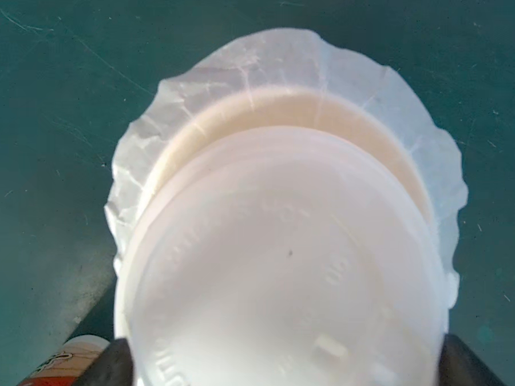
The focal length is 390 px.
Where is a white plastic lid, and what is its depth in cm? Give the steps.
Position in the image: (284, 289)
Endpoints: (115, 313), (446, 322)
Span in pixels = √((446 - 115)² + (322 - 313)²) = 331 px
True span ≈ 7.9 cm
Distance from the camera = focal length × true span / span in pixels = 390 × 7.9 / 331 = 9.3 cm
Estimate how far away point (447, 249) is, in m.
0.15
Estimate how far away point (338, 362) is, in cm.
8.6
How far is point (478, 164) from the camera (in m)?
0.28
